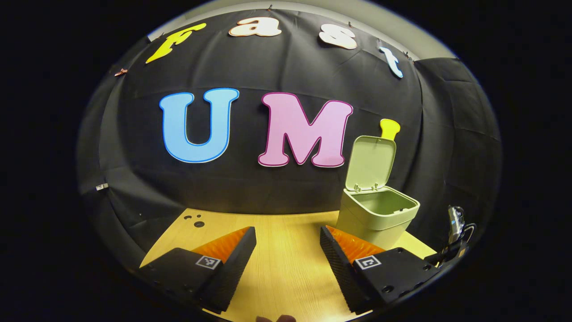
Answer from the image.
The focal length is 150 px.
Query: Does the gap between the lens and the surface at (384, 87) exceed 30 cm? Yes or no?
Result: Yes
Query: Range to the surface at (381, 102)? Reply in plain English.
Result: The camera depth at the surface at (381, 102) is 50.6 cm.
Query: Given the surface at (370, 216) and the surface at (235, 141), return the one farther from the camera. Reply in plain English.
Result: Seen from the camera, of the surface at (370, 216) and the surface at (235, 141) the further one is the surface at (235, 141).
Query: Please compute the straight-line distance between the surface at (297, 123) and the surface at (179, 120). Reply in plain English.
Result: The real-world distance between the surface at (297, 123) and the surface at (179, 120) is approximately 43.6 cm.
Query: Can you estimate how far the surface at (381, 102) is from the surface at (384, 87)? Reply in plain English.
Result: distance from the surface at (384, 87) to the surface at (381, 102) is roughly 10.7 cm
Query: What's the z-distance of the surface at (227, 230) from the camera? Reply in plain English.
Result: In this image, the depth of the surface at (227, 230) is roughly 51.1 cm.
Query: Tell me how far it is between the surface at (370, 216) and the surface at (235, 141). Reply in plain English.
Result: A string stretched from the surface at (370, 216) to the surface at (235, 141) would measure 47.5 cm.
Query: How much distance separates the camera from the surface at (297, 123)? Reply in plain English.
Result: Along the camera's viewing axis, the surface at (297, 123) is 48.7 cm out.
